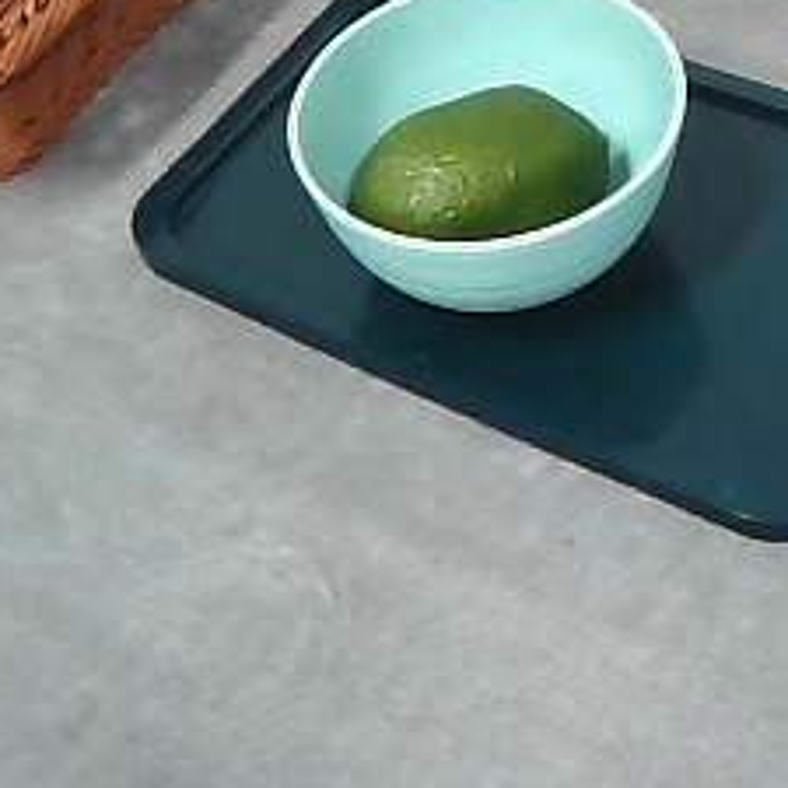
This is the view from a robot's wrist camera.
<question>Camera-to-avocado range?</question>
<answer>46.8 cm</answer>
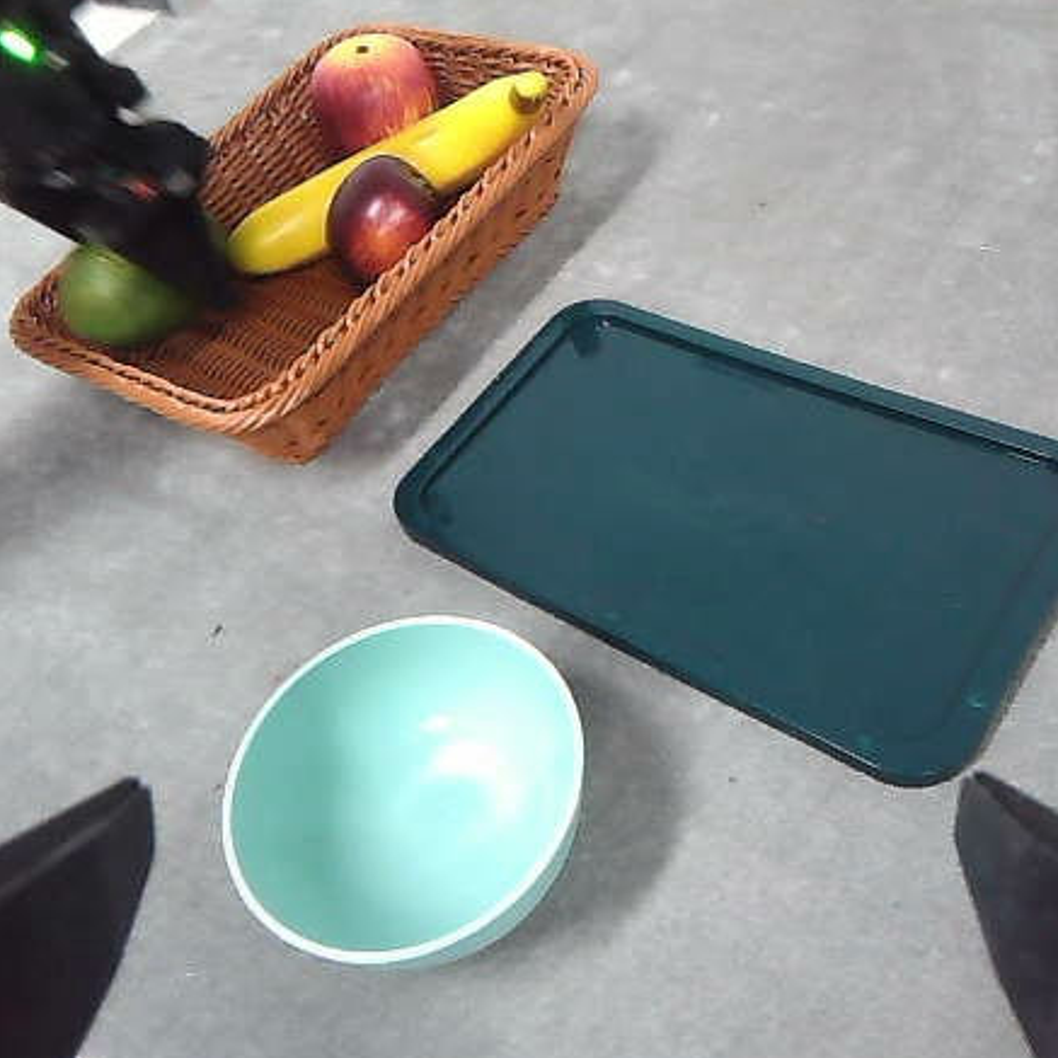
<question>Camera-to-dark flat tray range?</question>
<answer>44.6 cm</answer>
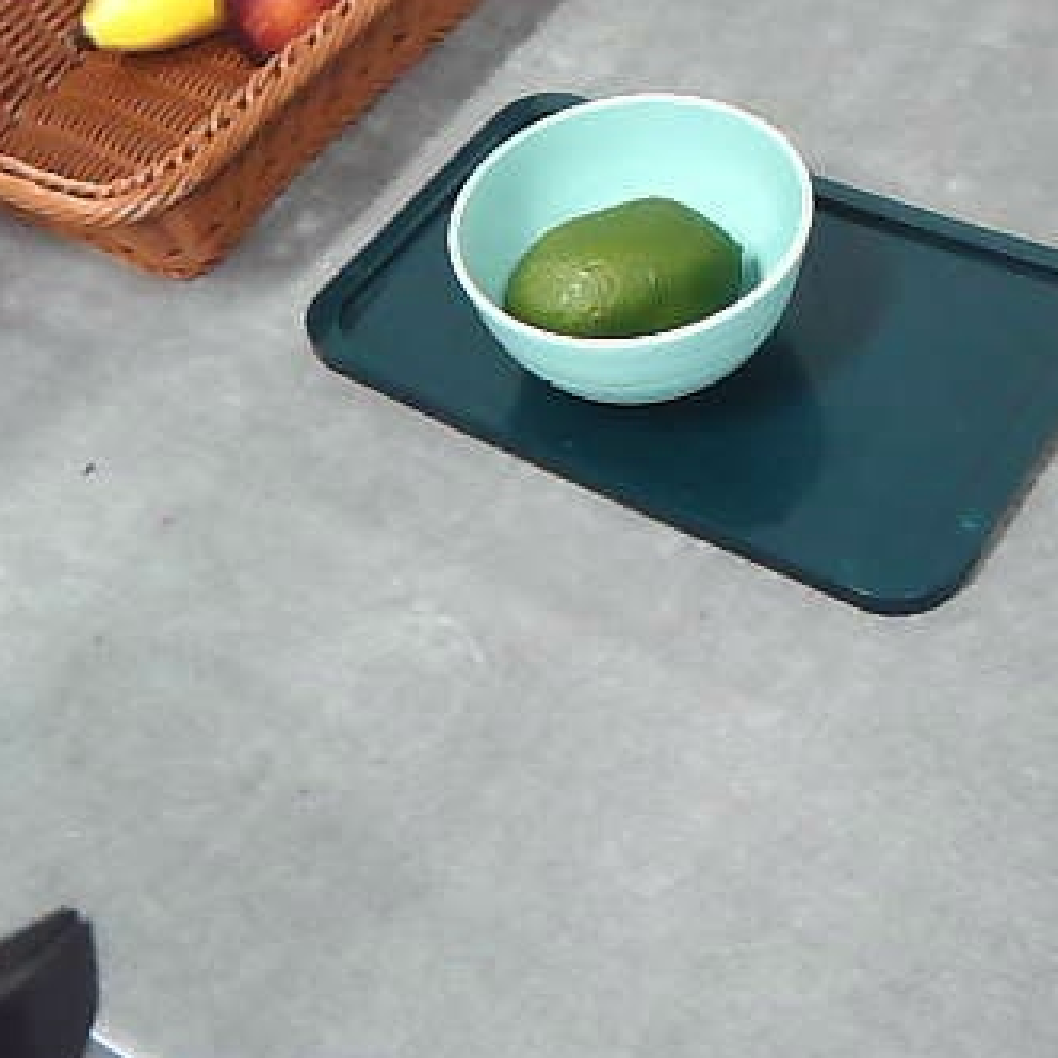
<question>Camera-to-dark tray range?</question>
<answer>49.3 cm</answer>
